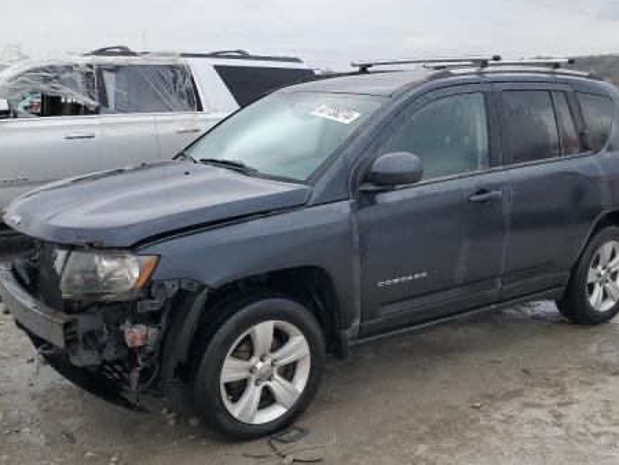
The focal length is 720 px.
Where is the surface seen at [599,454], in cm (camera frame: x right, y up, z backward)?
(142, -109, -349)

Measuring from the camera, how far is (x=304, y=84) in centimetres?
485

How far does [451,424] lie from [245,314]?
132 centimetres

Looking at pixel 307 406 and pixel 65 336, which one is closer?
pixel 65 336

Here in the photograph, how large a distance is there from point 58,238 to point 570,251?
3344mm

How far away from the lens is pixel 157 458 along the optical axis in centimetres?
339

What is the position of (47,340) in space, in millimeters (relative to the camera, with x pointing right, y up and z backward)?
(-1199, -493, -3226)

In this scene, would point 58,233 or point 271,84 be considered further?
point 271,84

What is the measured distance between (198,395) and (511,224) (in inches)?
87.1

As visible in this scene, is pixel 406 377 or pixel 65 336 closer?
pixel 65 336

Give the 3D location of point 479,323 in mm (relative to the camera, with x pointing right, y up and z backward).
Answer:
(1288, -695, -5433)

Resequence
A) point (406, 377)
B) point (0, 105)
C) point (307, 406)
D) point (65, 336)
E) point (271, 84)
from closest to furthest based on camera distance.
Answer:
point (65, 336)
point (307, 406)
point (406, 377)
point (0, 105)
point (271, 84)

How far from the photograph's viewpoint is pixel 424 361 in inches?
184

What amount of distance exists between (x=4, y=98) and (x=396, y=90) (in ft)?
13.9

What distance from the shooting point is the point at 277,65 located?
796 cm

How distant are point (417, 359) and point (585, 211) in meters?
1.52

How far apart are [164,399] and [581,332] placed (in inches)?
122

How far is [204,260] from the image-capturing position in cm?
320

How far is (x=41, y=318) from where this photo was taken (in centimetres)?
322

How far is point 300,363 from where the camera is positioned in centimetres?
363

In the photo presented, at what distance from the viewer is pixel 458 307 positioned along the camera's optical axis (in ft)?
14.1

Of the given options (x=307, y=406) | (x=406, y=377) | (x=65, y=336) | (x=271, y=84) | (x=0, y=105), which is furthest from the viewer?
(x=271, y=84)

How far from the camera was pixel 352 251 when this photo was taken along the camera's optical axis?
12.1 feet
